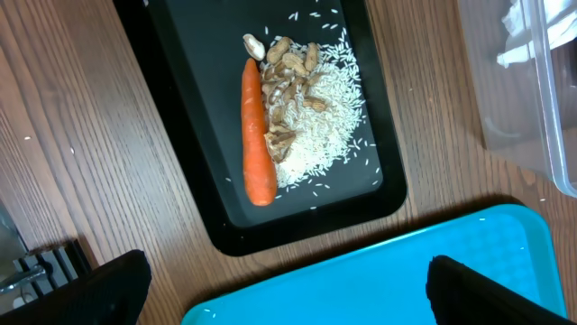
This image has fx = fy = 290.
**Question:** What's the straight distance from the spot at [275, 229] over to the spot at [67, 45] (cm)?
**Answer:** 26.6 cm

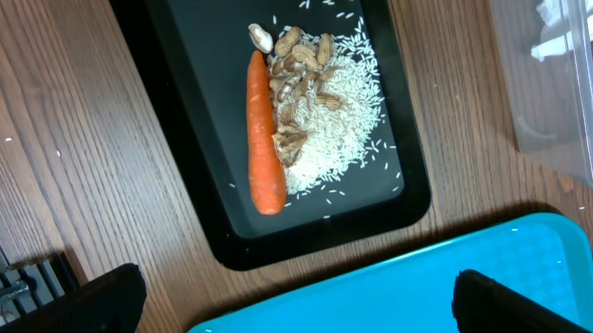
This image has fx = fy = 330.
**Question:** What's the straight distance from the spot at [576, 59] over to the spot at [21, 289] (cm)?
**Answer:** 47.6 cm

